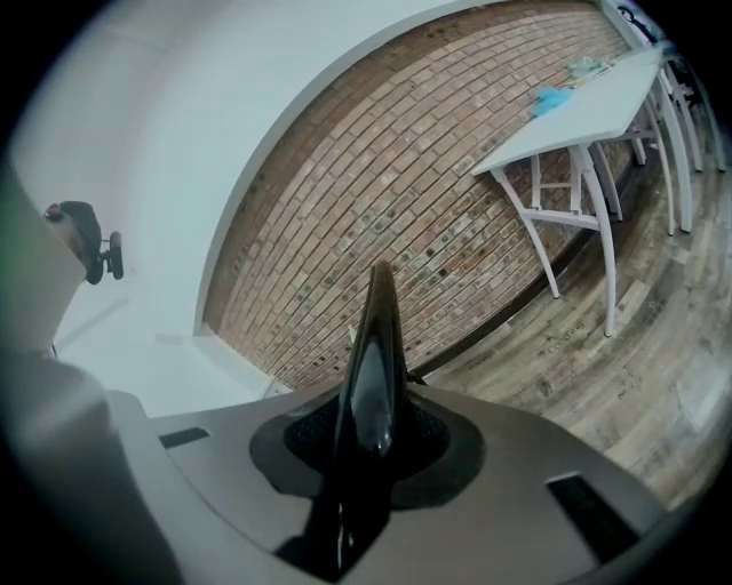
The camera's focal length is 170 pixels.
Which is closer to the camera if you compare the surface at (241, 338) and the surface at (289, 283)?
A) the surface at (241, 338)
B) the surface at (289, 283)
B
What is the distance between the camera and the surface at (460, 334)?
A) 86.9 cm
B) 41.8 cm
A
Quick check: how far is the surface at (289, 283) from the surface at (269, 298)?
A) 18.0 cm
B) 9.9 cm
A
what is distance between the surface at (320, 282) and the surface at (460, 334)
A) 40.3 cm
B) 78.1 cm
B
